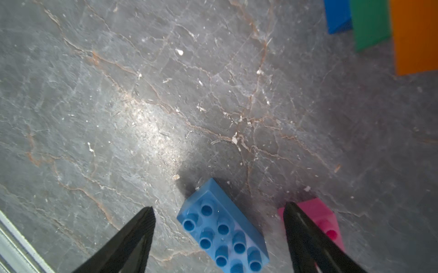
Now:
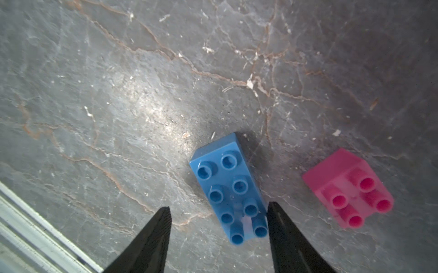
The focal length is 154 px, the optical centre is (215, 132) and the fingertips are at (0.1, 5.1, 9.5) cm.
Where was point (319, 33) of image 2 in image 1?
[292, 107]
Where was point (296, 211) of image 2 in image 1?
[272, 255]
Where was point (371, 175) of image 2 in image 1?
[336, 229]
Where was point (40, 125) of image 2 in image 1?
[43, 154]
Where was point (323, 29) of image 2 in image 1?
[295, 104]
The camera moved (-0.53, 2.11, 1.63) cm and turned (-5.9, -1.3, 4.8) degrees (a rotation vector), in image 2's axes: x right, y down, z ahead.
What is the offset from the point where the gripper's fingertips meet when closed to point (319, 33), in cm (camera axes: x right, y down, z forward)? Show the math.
Same point in image 1: (292, 107)
Lens distortion: small
Without the rotation = (292, 107) rotated by (5.9, 1.3, -4.8) degrees = (295, 83)
Disparity in y = 83 - 33 = 50 px
Pixels from centre = 83 - 132 = -49 px
Depth = (focal length · move down - pixels from centre · move ahead) / disparity = (154 · 2.11 - (-49) · 1.63) / 50 = (324.94 - (-79.87)) / 50 = 404.81 / 50 = 8.1 cm
Right of the camera ≈ 5.5 cm
Down from the camera ≈ -4.9 cm
From the fingertips = (right, down, depth) - fingertips = (5.5, -4.9, 8.1) - (0.1, 5.1, 9.5) = (5.4, -10.0, -1.4) cm
Between the fingers? no
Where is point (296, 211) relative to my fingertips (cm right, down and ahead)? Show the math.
Same point in image 1: (272, 255)
Lens distortion: small, but non-square pixels can throw off triangulation
Depth by eye ≈ 11.7 cm
Right of the camera ≈ 6.2 cm
Down from the camera ≈ 5.6 cm
From the fingertips = (right, down, depth) - fingertips = (6.2, 5.6, 11.7) - (0.1, 5.1, 9.5) = (6.1, 0.5, 2.2) cm
Between the fingers? no
